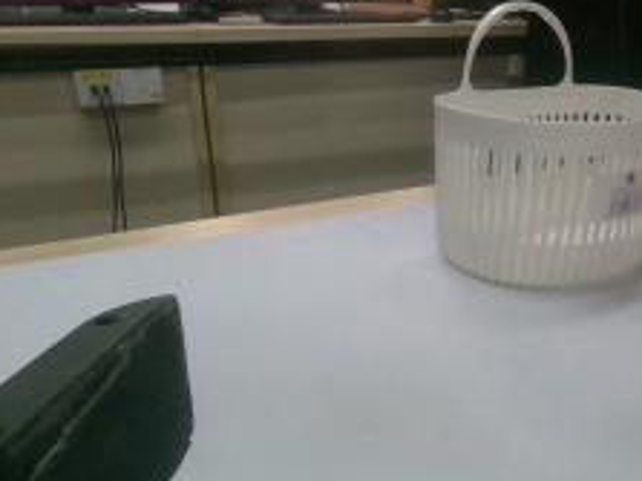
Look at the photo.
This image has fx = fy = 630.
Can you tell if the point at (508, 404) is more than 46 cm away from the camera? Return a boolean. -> false
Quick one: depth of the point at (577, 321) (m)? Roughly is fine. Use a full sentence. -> The point at (577, 321) has a depth from the camera of 0.32 m.
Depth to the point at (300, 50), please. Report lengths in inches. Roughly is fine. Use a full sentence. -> The range from the camera to the point at (300, 50) is 59 in.
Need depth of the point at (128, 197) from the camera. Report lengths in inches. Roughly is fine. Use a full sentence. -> Relative to the camera, the point at (128, 197) sits at a depth of 59 in.
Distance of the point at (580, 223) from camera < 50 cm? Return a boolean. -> true
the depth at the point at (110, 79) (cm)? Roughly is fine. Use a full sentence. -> Along the camera's viewing axis, the point at (110, 79) is 138 cm out.
